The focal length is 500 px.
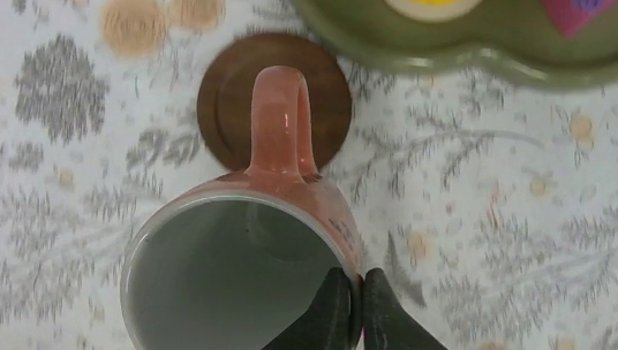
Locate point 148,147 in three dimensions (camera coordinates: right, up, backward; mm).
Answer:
(-95, 15, -312)

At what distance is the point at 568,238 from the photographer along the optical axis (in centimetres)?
27.5

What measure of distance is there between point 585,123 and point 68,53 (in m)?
0.310

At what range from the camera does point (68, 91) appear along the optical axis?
321 millimetres

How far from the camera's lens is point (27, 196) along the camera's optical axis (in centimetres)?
32.1

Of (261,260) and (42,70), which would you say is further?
(42,70)

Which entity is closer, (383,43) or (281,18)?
(383,43)

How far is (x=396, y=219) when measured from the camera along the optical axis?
0.950ft

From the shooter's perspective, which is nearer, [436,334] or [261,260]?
[261,260]

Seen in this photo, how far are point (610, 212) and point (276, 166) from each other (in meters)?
0.228

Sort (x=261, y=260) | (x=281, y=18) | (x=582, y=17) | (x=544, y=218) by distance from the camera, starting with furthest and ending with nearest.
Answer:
(x=281, y=18)
(x=544, y=218)
(x=582, y=17)
(x=261, y=260)

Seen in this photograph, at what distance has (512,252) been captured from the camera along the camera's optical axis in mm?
279

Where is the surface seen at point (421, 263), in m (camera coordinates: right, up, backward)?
(0.066, -0.052, -0.286)

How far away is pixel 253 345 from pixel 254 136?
69 millimetres

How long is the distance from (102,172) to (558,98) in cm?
27.5

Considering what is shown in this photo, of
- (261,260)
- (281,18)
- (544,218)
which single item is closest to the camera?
(261,260)

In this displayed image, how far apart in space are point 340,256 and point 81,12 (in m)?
0.268

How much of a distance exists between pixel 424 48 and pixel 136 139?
0.584 feet

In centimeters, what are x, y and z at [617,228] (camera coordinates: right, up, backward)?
(18.0, -3.1, -27.2)

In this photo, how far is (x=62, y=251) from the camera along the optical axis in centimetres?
31.6

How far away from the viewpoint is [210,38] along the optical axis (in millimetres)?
311

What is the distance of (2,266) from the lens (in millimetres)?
321

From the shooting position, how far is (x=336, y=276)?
0.130 metres
